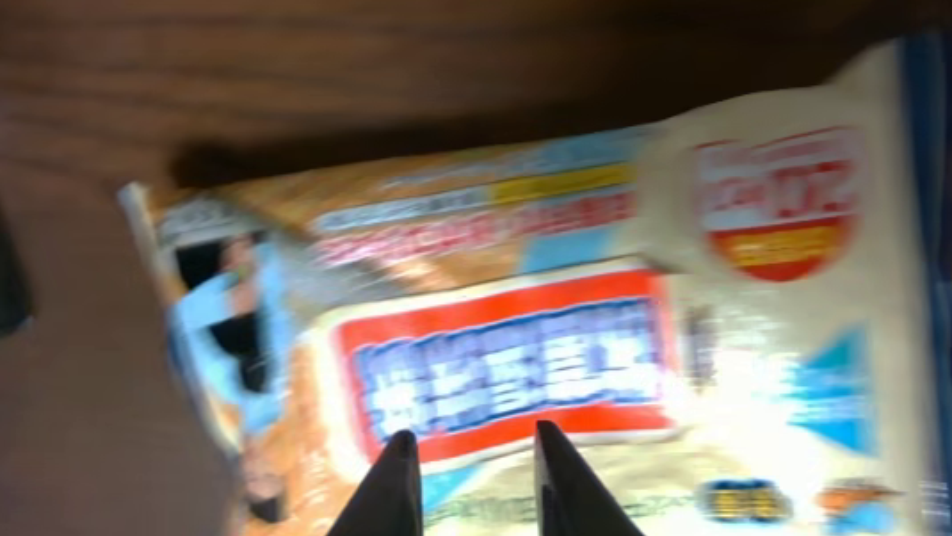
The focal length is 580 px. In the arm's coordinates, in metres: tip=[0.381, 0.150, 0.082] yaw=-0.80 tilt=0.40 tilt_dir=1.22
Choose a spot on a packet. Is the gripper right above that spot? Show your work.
Packet: pixel (657, 285)
Where the gripper would land: (500, 385)
Error right in the image ≈ 0.039 m
Error up in the image ≈ 0.027 m
Image right, in the arm's axes = (cos(yaw), sin(yaw)) = (cos(-0.80), sin(-0.80)) = (0.697, -0.717)
Image up, in the arm's axes = (-sin(yaw), cos(yaw)) = (0.717, 0.697)
Move = error right · image right + error up · image up = 0.039 · (0.697, -0.717) + 0.027 · (0.717, 0.697) = (0.047, -0.009) m
Goal = tip + move = (0.381, 0.150) + (0.047, -0.009) = (0.428, 0.141) m
Distance to move = √(0.047² + (-0.009)²) = 0.048 m
Lined up (within 0.02 m)? 0.048 ≥ 0.02, so no
